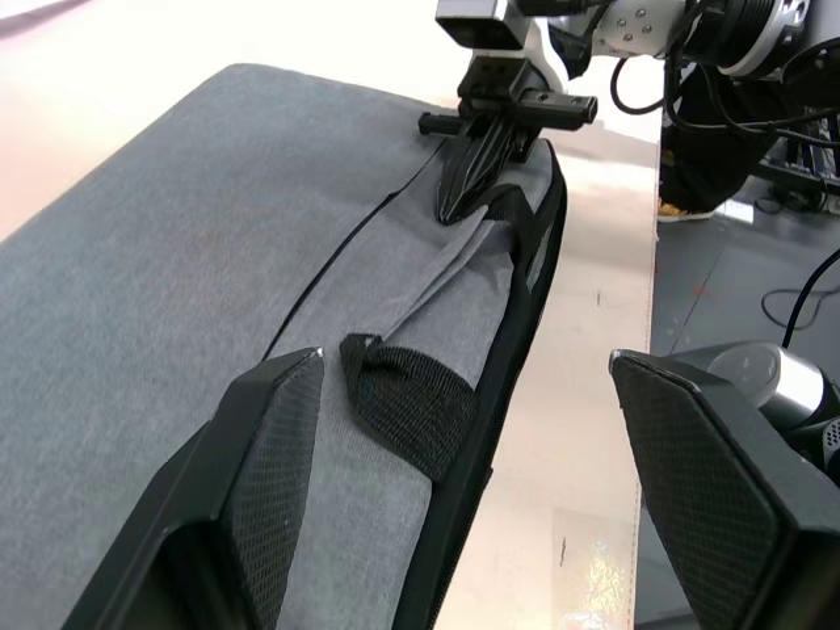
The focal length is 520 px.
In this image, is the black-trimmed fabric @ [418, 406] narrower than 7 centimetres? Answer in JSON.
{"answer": true}

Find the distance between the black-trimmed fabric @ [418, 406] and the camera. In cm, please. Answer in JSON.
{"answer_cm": 20.8}

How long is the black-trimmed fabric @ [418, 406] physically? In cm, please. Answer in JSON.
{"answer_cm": 6.3}

